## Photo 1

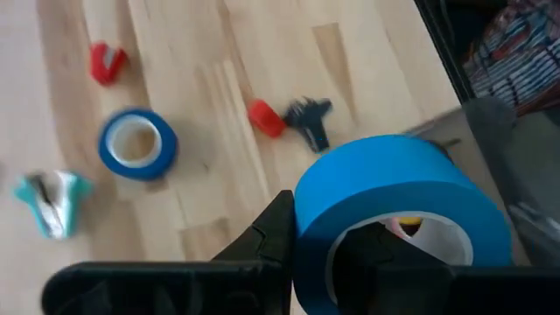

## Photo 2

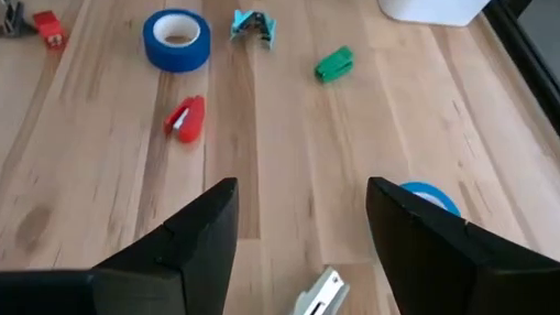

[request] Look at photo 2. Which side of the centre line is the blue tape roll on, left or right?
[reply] Left.
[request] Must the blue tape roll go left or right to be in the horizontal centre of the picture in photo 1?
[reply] Right.
